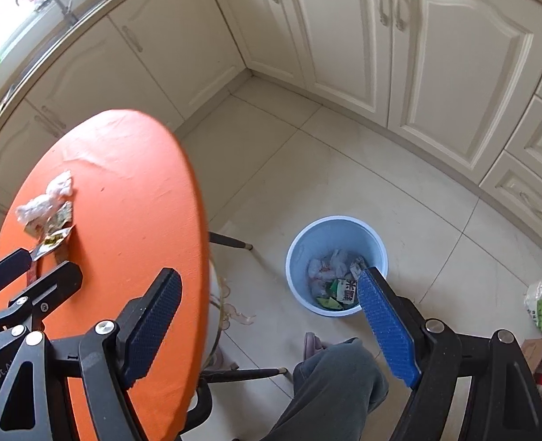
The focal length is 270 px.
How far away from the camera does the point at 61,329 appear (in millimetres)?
232

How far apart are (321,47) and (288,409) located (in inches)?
38.64

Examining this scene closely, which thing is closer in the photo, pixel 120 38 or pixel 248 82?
pixel 120 38

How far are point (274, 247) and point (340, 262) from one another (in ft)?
0.80

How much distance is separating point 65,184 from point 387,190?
932mm

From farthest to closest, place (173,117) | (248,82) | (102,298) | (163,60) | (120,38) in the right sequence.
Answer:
1. (248,82)
2. (173,117)
3. (163,60)
4. (120,38)
5. (102,298)

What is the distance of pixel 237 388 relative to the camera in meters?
0.78

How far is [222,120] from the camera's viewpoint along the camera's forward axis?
4.091ft

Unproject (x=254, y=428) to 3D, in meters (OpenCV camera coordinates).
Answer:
(-0.051, 0.698, 0.712)

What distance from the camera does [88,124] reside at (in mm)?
371

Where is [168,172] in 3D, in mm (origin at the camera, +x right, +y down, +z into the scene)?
(-106, -48, 264)

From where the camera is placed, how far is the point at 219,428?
2.407ft

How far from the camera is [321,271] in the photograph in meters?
0.81

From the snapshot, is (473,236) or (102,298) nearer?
(102,298)

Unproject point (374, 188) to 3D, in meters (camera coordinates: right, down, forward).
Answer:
(0.372, -0.110, 0.924)

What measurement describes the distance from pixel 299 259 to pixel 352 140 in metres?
0.57

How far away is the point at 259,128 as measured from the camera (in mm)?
1167

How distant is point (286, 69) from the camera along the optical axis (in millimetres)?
1044

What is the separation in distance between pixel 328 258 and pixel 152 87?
0.97 metres

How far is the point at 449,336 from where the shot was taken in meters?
0.07

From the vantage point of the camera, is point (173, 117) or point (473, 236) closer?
point (473, 236)

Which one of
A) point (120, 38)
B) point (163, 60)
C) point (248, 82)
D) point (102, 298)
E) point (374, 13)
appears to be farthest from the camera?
point (248, 82)

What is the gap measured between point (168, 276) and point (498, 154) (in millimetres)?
855
